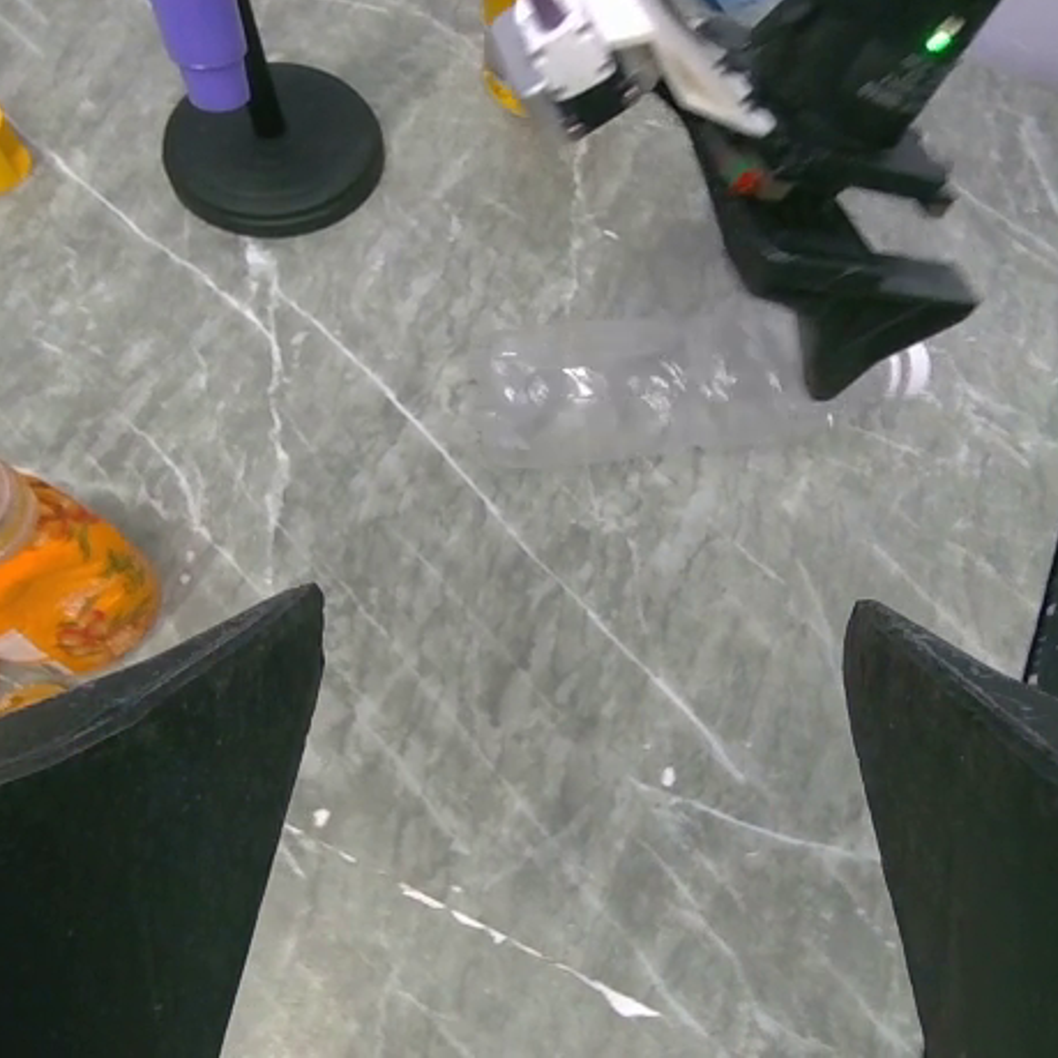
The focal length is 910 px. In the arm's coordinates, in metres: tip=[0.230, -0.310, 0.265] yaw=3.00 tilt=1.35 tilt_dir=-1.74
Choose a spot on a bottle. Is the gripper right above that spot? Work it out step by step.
Bottle: pixel (14, 568)
Where the gripper would land: (540, 826)
Offset right in the picture ~ -0.183 m
Offset up in the picture ~ 0.065 m
Picture right, in the arm's axes = (cos(yaw), sin(yaw)) = (cos(3.00), sin(3.00)) = (-0.990, 0.141)
Picture up, in the arm's axes = (-sin(yaw), cos(yaw)) = (-0.141, -0.990)
Move = offset right * picture right + offset up * picture up = -0.183 * (-0.990, 0.141) + 0.065 * (-0.141, -0.990) = (0.172, -0.090) m
Target = tip + move = (0.230, -0.310) + (0.172, -0.090) = (0.402, -0.400) m
Length of the move = sqrt(0.172**2 + (-0.090)**2) = 0.194 m
Lined up (within 0.02 m)? 0.194 >= 0.02, so no
